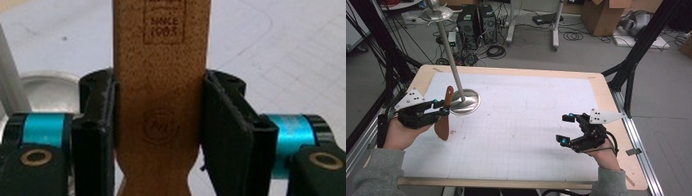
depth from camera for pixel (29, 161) 6.5 cm
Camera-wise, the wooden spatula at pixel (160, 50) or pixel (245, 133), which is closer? pixel (245, 133)
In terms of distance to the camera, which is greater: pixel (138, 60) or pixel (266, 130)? pixel (138, 60)
